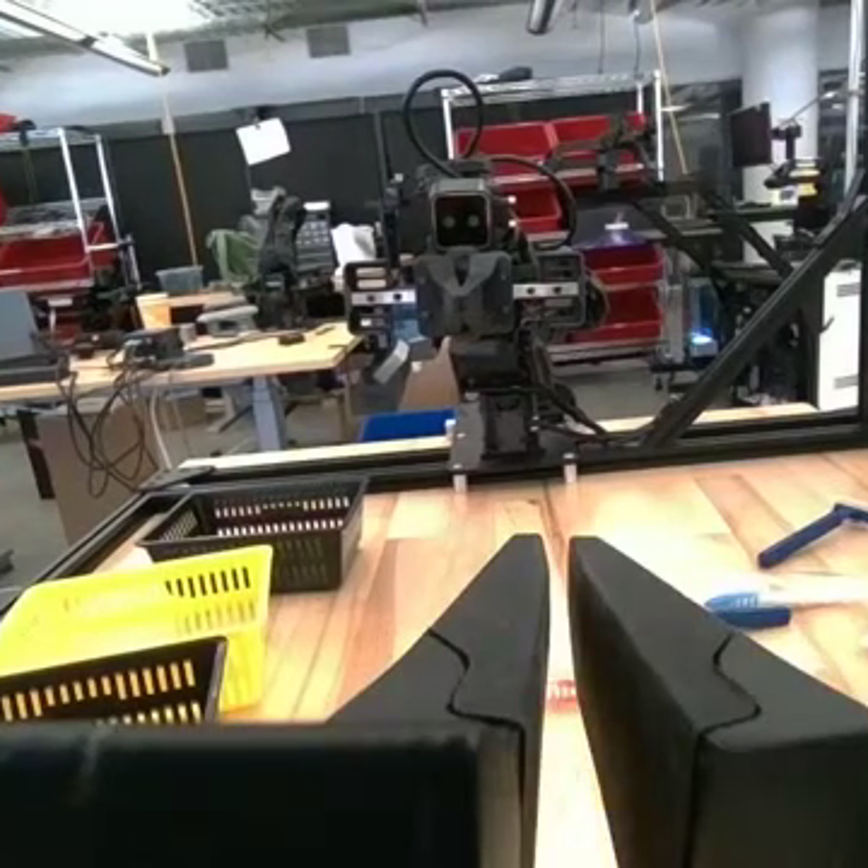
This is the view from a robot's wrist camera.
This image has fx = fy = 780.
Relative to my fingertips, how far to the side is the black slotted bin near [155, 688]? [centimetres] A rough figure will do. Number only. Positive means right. -18
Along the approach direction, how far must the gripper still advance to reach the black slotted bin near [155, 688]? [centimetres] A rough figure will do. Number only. 24
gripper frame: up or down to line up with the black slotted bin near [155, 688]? down
